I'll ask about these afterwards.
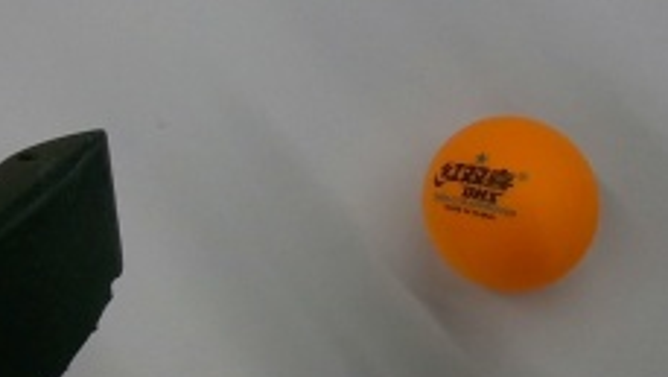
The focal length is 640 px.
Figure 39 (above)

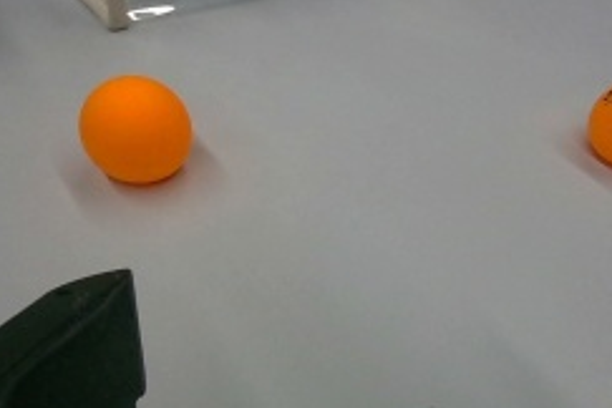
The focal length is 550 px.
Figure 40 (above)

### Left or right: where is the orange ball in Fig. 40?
left

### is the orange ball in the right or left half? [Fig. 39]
right

